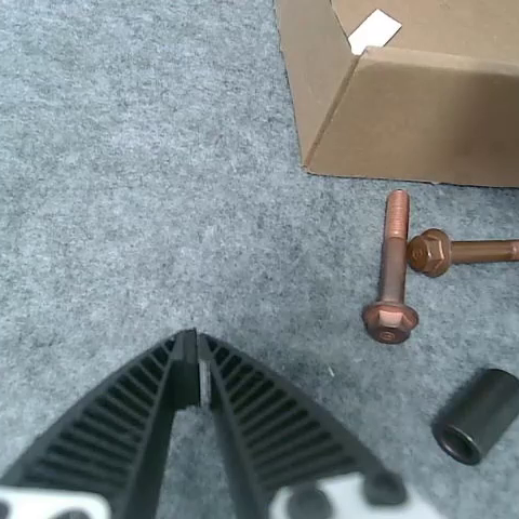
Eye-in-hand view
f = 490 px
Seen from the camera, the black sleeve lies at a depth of 6.8 inches.
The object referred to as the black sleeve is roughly 1.5 inches long.
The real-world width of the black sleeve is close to 0.9 inches.
